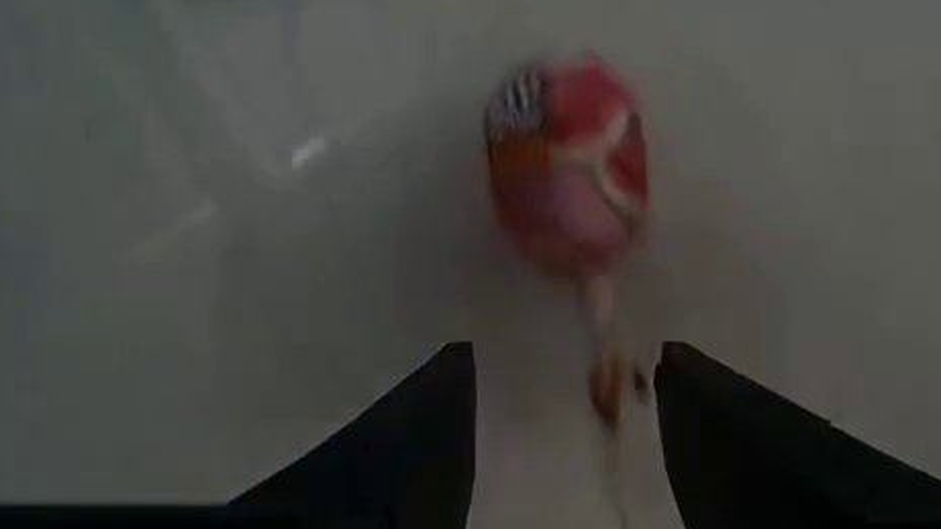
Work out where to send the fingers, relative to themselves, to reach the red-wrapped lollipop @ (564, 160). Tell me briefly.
Roughly 0.3 centimetres left, 3.4 centimetres up and 0.4 centimetres forward.

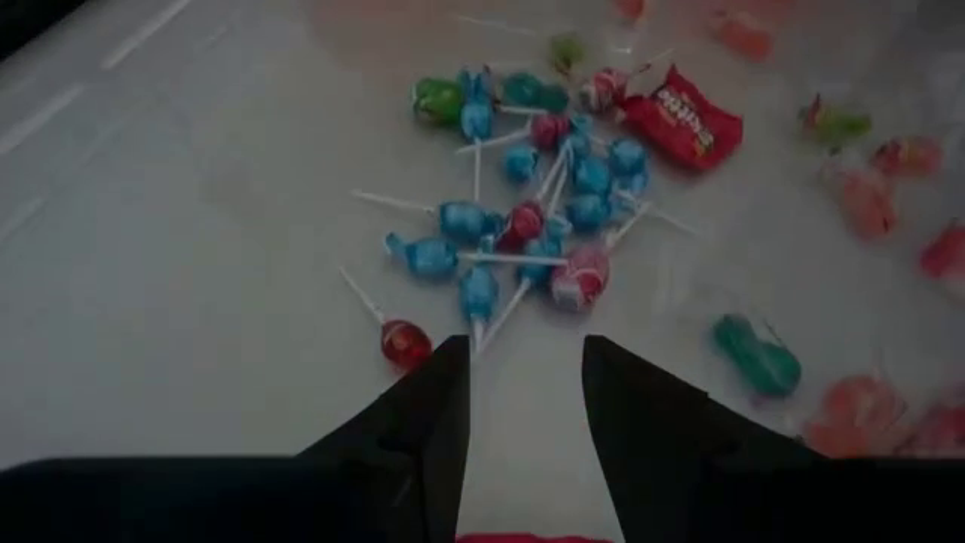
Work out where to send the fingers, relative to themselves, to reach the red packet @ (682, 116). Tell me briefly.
Roughly 11.7 centimetres right, 4.5 centimetres up and 23.6 centimetres forward.

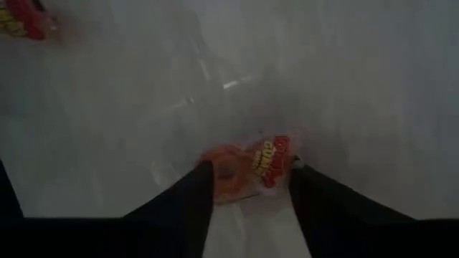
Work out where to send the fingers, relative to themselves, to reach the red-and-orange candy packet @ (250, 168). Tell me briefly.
Roughly 0.2 centimetres left, 0.7 centimetres up and 1.1 centimetres back.

